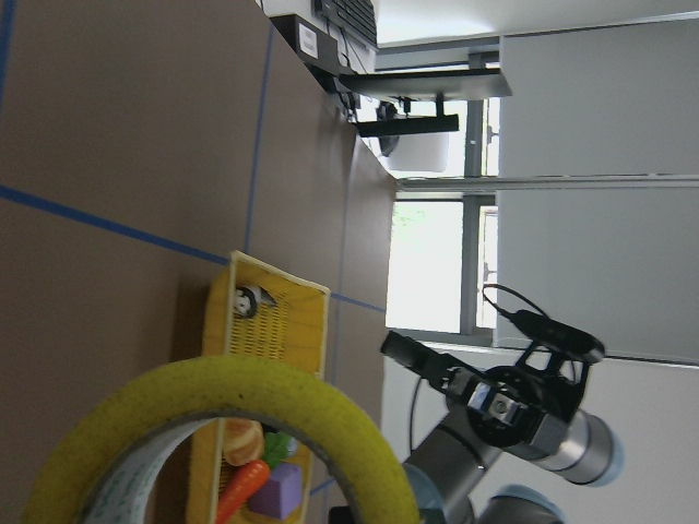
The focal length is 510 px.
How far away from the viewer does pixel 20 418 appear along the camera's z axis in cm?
44.9

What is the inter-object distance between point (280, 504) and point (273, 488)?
0.087 ft

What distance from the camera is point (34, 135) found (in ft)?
1.464

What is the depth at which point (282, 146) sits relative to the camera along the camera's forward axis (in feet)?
2.832

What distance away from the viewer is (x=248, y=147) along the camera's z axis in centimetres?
76.7

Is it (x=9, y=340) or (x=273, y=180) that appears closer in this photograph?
(x=9, y=340)

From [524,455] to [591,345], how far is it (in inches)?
4.64

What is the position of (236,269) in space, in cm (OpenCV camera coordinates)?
(-15.0, 0.7, 67.4)

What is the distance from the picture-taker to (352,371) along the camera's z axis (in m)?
1.239

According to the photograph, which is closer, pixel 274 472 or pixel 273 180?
pixel 274 472

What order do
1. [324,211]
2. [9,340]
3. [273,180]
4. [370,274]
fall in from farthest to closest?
[370,274] → [324,211] → [273,180] → [9,340]

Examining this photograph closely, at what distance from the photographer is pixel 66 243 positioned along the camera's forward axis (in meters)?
0.483

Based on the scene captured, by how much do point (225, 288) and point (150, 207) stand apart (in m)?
0.136

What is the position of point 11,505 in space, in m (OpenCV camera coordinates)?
(-0.300, 0.215, 0.446)

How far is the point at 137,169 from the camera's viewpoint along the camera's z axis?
22.11 inches

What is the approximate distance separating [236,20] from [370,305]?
80.2 cm

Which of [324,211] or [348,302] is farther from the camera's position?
[348,302]

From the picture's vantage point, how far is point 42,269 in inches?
18.11

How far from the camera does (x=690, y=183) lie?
128.3 centimetres

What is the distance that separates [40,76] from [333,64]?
2.482 feet

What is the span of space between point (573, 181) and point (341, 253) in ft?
2.303

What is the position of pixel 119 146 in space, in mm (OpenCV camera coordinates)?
(-244, -124, 537)

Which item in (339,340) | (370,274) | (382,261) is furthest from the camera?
(382,261)
